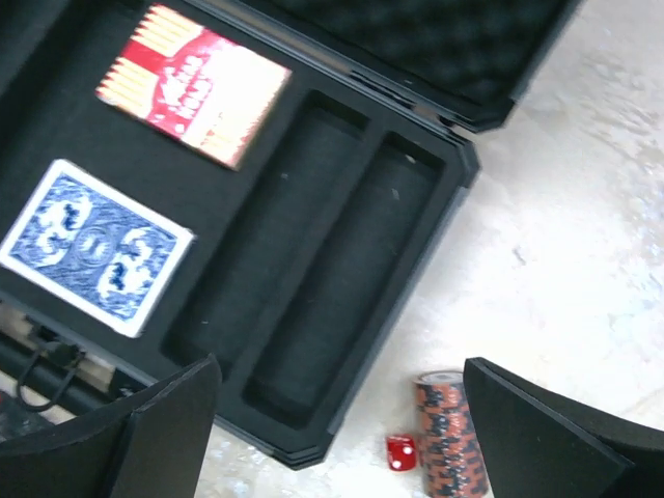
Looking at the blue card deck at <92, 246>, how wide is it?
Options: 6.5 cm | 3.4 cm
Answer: 6.5 cm
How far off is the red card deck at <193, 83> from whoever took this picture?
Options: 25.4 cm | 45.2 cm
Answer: 25.4 cm
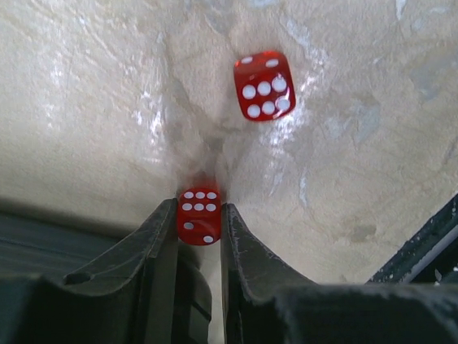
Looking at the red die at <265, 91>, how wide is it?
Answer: 1.7 cm
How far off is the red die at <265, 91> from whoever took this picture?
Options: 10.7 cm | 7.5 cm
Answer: 10.7 cm
